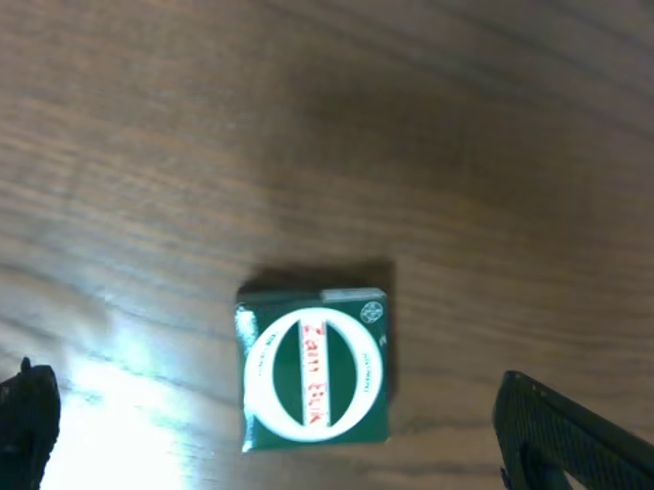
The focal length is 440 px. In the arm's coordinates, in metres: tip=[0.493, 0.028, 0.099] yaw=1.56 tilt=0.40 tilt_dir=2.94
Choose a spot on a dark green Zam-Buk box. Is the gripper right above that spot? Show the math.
Dark green Zam-Buk box: pixel (311, 334)
Where the gripper would land: (259, 320)
Error right in the image ≈ 0.021 m
Error up in the image ≈ -0.006 m
Image right, in the arm's axes = (cos(yaw), sin(yaw)) = (cos(1.56), sin(1.56)) = (0.011, 1.000)
Image up, in the arm's axes = (-sin(yaw), cos(yaw)) = (-1.000, 0.011)
Move = error right · image right + error up · image up = 0.021 · (0.011, 1.000) + (-0.006) · (-1.000, 0.011) = (0.006, 0.021) m
Goal = tip + move = (0.493, 0.028) + (0.006, 0.021) = (0.499, 0.049) m
Distance to move = √(0.006² + 0.021²) = 0.022 m
Lined up (within 0.02 m)? 0.022 ≥ 0.02, so no
